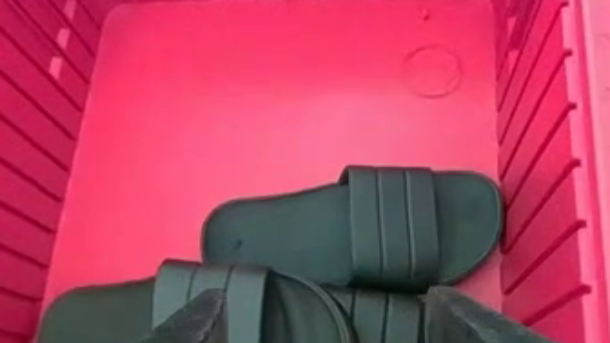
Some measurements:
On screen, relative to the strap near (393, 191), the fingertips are lower.
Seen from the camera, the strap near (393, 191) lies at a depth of 44.2 centimeters.
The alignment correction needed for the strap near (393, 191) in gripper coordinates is 7.7 centimeters right and 8.6 centimeters down.
